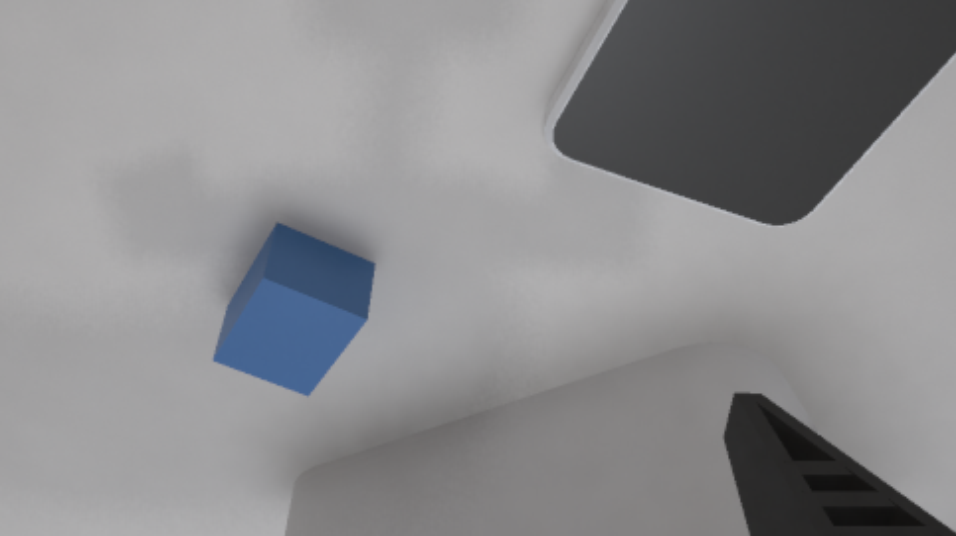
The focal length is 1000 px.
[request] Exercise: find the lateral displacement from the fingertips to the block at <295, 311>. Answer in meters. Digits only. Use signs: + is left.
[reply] +0.020
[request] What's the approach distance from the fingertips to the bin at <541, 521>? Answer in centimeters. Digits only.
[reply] 13.1
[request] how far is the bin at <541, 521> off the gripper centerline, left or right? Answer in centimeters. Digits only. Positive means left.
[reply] -5.3
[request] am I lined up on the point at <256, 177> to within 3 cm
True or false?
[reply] false
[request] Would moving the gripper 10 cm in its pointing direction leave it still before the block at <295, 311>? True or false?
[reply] true
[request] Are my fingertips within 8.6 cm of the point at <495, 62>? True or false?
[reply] false
